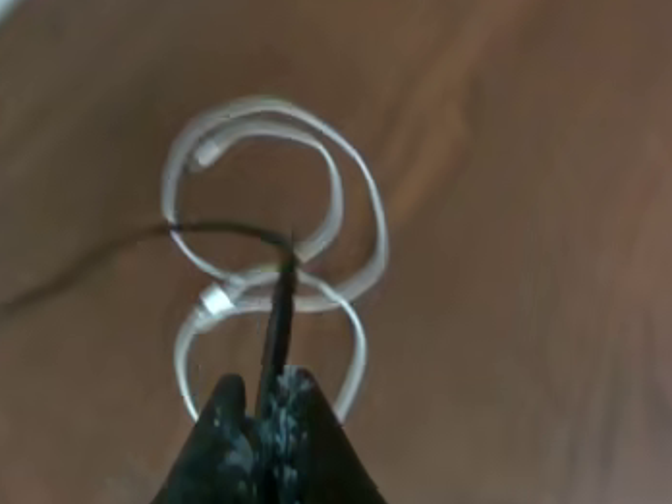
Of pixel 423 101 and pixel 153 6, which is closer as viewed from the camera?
pixel 423 101

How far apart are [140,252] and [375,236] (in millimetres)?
151

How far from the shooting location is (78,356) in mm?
381

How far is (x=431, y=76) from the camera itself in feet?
1.385

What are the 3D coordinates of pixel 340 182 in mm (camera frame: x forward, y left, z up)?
(404, -2, 45)

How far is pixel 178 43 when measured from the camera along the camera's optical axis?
439 millimetres

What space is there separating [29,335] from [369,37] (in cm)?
30.3

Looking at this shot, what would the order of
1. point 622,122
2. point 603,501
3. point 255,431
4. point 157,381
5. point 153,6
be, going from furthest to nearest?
point 153,6 → point 622,122 → point 157,381 → point 603,501 → point 255,431

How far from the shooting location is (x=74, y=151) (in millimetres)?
419

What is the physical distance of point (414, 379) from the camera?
0.370 m

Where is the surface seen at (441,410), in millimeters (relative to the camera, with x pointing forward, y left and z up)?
(365, -57, -88)

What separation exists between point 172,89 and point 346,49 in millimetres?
125

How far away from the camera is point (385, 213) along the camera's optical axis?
397 mm

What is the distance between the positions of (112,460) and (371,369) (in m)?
0.162

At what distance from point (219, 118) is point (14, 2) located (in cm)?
20.5

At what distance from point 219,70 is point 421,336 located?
22.7 centimetres

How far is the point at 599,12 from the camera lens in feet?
1.405

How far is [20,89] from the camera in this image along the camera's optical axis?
1.424 feet

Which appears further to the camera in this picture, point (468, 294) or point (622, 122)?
point (622, 122)

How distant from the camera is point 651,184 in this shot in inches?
15.57

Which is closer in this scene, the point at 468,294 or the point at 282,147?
the point at 468,294

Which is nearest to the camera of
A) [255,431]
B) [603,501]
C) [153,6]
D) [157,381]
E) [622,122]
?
[255,431]

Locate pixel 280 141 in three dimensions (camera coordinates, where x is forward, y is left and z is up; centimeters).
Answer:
(41.4, 3.7, 7.4)
